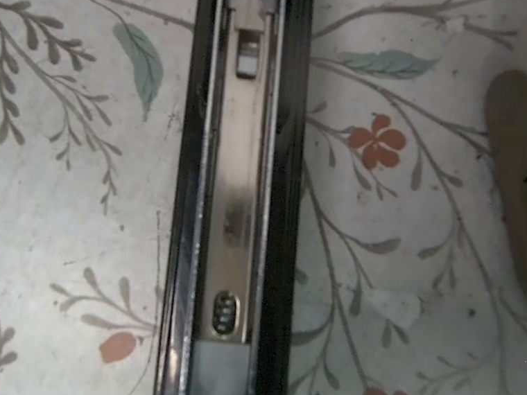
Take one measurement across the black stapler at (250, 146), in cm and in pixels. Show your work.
Real size ≈ 2.9 cm
Edge pixels: (181, 140), (302, 151)
Size in the image = sqrt((302 - 181)^2 + (151 - 140)^2) = 121 px
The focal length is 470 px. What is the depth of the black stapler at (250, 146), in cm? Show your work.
Distance = focal length * real size / size in the image = 470 * 2.9 / 121 = 11.3 cm
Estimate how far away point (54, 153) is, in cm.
13.4
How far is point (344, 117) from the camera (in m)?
0.14
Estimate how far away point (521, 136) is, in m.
0.12
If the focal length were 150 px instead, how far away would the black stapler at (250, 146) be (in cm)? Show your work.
Distance = focal length * real size / size in the image = 150 * 2.9 / 121 = 3.6 cm
